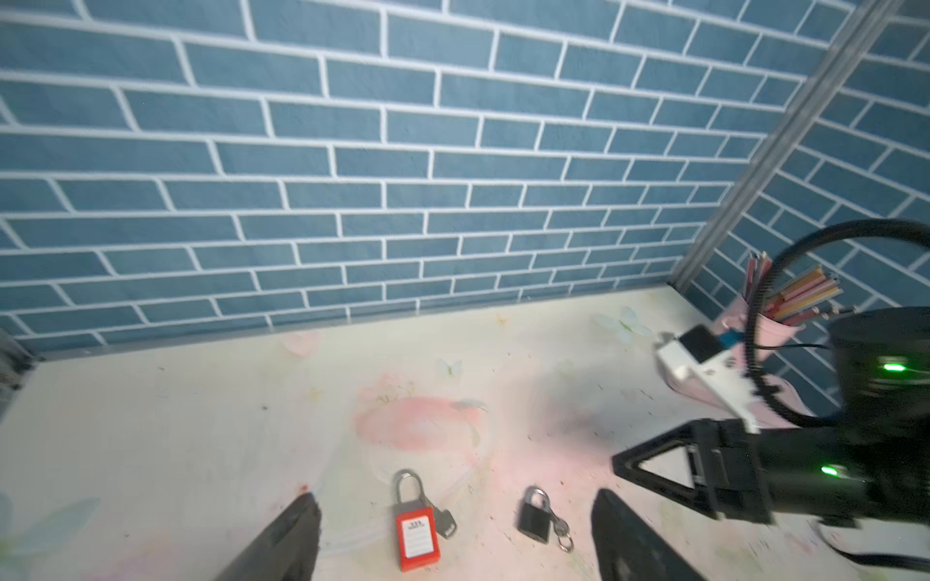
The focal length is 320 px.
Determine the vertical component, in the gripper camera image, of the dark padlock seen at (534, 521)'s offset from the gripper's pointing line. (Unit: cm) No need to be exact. down: 27 centimeters
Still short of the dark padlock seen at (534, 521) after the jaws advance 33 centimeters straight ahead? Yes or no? no
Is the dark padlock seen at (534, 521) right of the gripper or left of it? right
